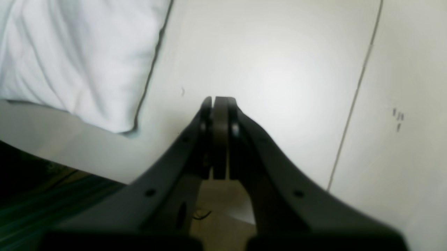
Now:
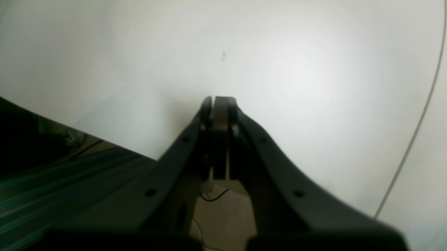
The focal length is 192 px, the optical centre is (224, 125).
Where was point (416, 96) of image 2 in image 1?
[339, 118]
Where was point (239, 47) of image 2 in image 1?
[196, 84]
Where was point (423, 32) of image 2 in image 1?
[339, 68]
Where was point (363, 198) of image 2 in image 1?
hidden
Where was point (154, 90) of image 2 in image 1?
[126, 122]
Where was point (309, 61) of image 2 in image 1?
[254, 94]
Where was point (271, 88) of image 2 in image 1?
hidden
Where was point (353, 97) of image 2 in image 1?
[291, 121]
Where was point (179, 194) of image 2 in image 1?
on the gripper
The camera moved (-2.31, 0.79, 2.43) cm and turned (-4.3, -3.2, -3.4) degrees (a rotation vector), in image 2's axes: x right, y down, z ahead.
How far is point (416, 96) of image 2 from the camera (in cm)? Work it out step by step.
In image 1: (339, 118)
Lens distortion: small
With the camera's turn undone = (339, 118) rotated by (4.3, 3.2, 3.4) degrees = (355, 110)
Shift in x = 355 - 416 = -61 px
Pixels from centre = 355 - 224 = 131 px
Depth = (focal length * move right - pixels from centre * move ahead) / shift = (192 * (-2.31) - 131 * 2.43) / (-61) = (-443.52 - 318.33) / (-61) = -761.85 / (-61) = 12.5 cm
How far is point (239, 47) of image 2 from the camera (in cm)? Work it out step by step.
In image 1: (196, 84)
Lens distortion: small
With the camera's turn undone = (196, 84) rotated by (4.3, 3.2, 3.4) degrees = (209, 68)
Shift in x = 209 - 239 = -30 px
Pixels from centre = 209 - 224 = -15 px
Depth = (focal length * move right - pixels from centre * move ahead) / shift = (192 * (-2.31) - (-15) * 2.43) / (-30) = (-443.52 - (-36.45)) / (-30) = -407.07 / (-30) = 13.6 cm
